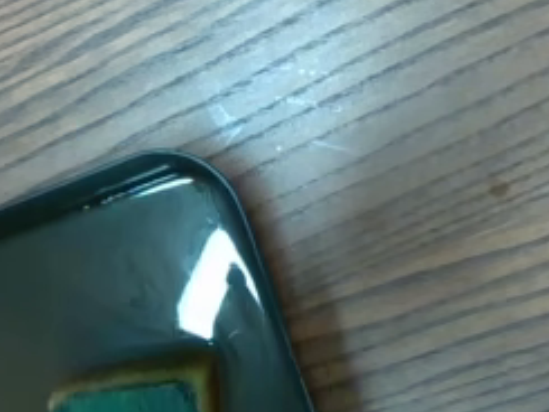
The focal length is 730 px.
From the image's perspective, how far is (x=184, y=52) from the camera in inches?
9.86

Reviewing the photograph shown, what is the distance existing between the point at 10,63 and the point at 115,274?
0.083 metres

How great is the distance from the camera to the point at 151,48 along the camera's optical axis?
0.251 metres

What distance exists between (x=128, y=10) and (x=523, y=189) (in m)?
0.148

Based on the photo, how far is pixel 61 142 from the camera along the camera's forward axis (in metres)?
0.257

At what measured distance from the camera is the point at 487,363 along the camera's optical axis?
0.251m

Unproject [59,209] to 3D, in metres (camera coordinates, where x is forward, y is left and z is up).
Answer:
(0.255, 0.075, -0.001)

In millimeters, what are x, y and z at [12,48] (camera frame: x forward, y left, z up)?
(256, 92, 56)

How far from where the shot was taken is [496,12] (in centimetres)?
23.9

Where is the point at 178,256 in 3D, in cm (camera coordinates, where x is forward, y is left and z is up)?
(25.5, 3.3, -1.7)

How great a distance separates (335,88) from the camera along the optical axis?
9.71 inches

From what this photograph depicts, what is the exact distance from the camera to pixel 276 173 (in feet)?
0.825

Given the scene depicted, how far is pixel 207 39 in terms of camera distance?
0.818ft

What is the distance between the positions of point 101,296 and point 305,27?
11.8 cm

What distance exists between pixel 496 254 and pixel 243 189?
89 mm

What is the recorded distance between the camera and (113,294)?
10.19 inches

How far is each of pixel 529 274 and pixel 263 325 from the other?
9.3 cm

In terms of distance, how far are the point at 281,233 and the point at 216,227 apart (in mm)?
23
